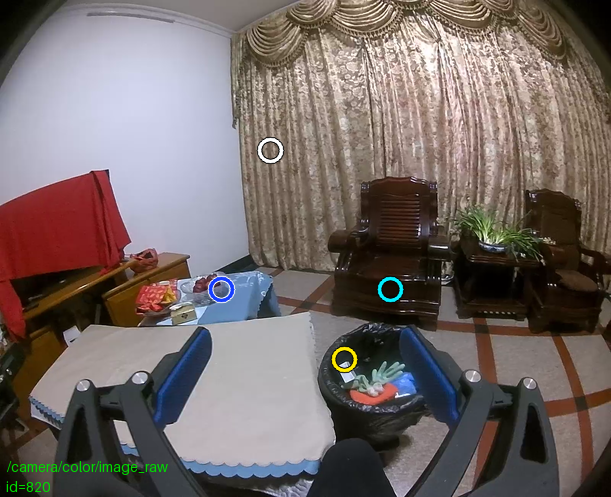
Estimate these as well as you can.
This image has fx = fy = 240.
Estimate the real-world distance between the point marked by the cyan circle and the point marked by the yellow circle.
Straight-line distance, the point marked by the cyan circle to the point marked by the yellow circle: 0.94 meters.
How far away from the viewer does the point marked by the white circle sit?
The z-distance from the camera to the point marked by the white circle is 2.51 meters.
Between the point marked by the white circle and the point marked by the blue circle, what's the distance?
A string stretched from the point marked by the white circle to the point marked by the blue circle would measure 1.98 meters.
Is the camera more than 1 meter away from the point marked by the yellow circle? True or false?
False.
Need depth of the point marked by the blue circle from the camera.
The point marked by the blue circle lies at roughly 1.14 meters from the camera.
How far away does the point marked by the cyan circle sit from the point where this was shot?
The scene depth at the point marked by the cyan circle is 1.49 meters.
